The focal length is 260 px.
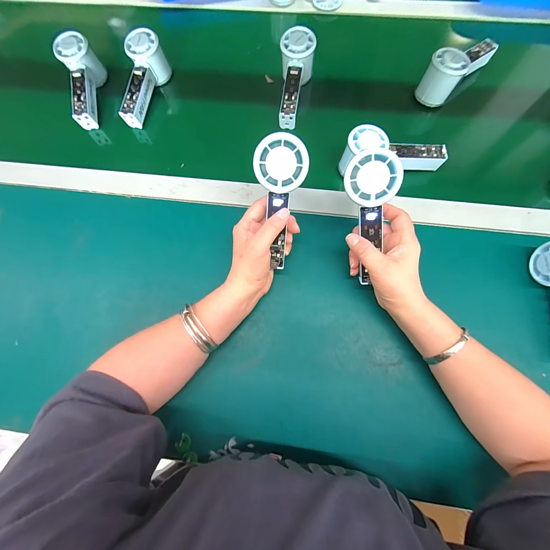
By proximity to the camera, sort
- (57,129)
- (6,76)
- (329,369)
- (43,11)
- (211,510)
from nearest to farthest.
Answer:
(211,510) → (329,369) → (43,11) → (6,76) → (57,129)

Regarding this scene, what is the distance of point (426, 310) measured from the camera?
28.6cm

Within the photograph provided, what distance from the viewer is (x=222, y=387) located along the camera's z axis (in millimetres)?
330

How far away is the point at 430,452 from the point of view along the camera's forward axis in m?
0.30

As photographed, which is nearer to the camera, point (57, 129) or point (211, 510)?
point (211, 510)

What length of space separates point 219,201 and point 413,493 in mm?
453

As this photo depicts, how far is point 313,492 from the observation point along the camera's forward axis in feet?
0.70

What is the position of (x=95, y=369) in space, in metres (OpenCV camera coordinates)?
(-0.200, 0.105, 0.284)

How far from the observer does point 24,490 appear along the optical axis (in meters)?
0.17

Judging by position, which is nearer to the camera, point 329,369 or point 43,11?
point 329,369

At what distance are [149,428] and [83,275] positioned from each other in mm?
257

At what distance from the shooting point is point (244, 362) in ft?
1.11

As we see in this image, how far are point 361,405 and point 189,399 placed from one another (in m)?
0.22

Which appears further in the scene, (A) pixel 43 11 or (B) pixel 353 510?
(A) pixel 43 11

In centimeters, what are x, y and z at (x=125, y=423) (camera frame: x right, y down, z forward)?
(-13.7, 13.7, 23.4)

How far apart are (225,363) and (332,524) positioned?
19.4 cm

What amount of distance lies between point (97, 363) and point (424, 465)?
1.297ft

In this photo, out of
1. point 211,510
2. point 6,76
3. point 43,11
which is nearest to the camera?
point 211,510

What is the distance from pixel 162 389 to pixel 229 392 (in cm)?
8.1

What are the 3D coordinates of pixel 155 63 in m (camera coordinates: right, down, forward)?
(-0.205, -0.363, 0.438)

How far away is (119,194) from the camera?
0.41 metres

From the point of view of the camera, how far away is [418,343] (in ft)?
0.98

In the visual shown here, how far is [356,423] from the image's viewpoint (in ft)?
1.02
